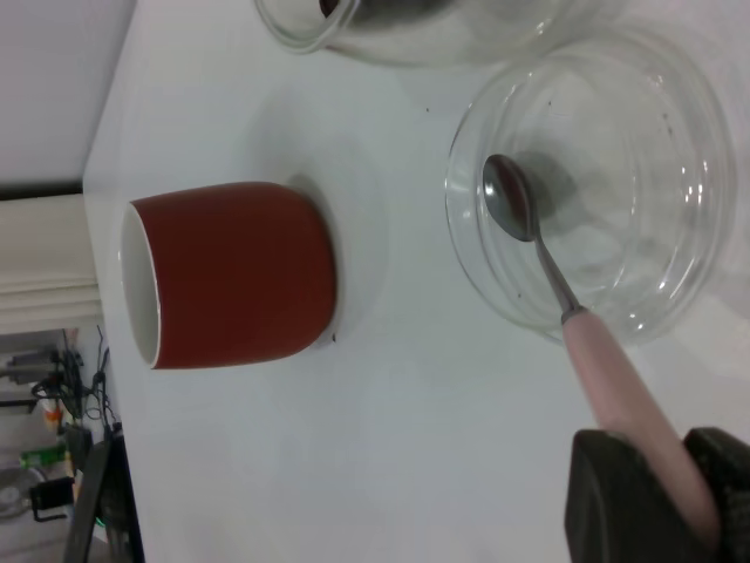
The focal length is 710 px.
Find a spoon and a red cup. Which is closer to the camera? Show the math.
Spoon: at (624, 405), depth ~ 12.4 cm
Red cup: at (230, 269), depth ~ 32.0 cm
Depths: 12.4 < 32.0
Closer: spoon
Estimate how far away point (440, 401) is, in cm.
29.0
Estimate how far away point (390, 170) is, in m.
0.30
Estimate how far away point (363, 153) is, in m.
0.32
